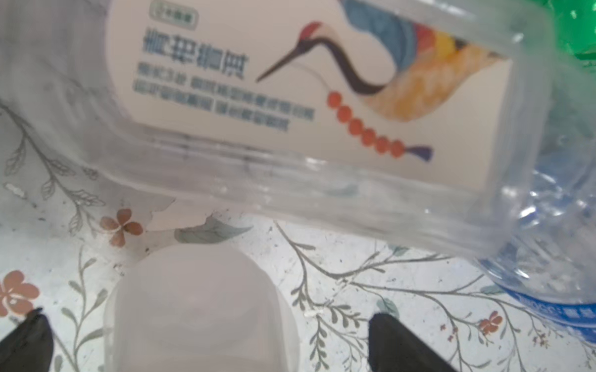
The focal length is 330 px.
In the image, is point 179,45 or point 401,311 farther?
point 401,311

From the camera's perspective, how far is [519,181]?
103 mm

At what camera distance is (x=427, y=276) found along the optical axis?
0.199m

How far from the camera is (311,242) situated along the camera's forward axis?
0.159 m

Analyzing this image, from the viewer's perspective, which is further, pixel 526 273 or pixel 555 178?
pixel 526 273

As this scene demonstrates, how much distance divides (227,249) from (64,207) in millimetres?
66

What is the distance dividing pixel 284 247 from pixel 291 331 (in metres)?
0.043

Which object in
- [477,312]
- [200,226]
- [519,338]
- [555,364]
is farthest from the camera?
[555,364]

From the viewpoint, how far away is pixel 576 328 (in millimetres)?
164

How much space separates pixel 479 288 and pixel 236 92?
201 millimetres

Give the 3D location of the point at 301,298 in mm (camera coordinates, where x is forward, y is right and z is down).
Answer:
(167, -1, 49)

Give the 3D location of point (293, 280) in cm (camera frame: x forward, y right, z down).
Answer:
(16.2, -0.4, 4.0)

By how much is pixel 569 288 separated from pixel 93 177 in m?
0.167

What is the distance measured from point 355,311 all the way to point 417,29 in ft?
0.461

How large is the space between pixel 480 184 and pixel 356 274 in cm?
9.2

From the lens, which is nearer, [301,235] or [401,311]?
[301,235]

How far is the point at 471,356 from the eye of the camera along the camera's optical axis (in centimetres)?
23.6

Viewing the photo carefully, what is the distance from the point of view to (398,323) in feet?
0.326

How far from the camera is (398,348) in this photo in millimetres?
96

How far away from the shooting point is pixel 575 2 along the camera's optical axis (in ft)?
0.436

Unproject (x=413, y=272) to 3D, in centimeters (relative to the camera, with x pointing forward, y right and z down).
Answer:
(19.3, 5.4, 3.9)

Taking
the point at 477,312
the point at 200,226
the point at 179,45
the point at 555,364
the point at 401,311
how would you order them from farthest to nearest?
the point at 555,364, the point at 477,312, the point at 401,311, the point at 200,226, the point at 179,45

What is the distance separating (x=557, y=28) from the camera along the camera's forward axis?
0.469 ft
